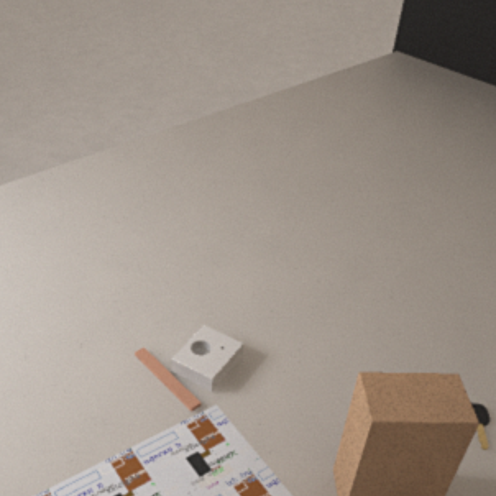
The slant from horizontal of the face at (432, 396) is 0°.
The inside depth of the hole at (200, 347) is 1.1 cm.
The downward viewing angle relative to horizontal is 36°.
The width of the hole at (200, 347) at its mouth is 2.3 cm.
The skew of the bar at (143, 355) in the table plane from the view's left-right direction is 48°.
